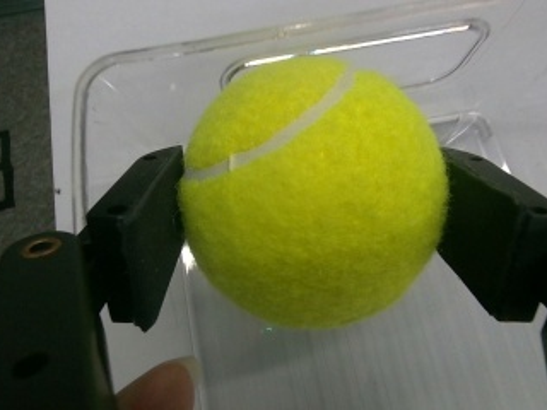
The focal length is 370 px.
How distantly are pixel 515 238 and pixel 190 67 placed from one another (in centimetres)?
9.3

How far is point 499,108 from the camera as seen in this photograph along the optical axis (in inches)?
6.86

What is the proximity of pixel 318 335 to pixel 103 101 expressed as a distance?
0.370ft

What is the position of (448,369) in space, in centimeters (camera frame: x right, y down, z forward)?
(6.9, 6.5, 14.3)

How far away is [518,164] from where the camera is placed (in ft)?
0.544

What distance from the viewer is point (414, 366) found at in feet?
0.469

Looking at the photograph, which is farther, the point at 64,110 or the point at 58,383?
the point at 64,110

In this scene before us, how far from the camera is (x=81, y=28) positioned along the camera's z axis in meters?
0.192

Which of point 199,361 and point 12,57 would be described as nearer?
point 199,361

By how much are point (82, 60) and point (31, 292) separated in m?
0.163

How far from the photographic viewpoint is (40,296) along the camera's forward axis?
6.1 cm

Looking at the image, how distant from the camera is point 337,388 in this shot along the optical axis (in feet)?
0.463

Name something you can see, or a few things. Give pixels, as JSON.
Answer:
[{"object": "yellow tennis ball", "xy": [315, 193]}]

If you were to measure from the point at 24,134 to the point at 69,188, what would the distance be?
0.966m

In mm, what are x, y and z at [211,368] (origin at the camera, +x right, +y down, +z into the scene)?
(-24, 63, 144)

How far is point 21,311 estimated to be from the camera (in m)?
0.057

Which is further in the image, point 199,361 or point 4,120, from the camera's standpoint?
point 4,120

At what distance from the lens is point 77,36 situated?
0.191m
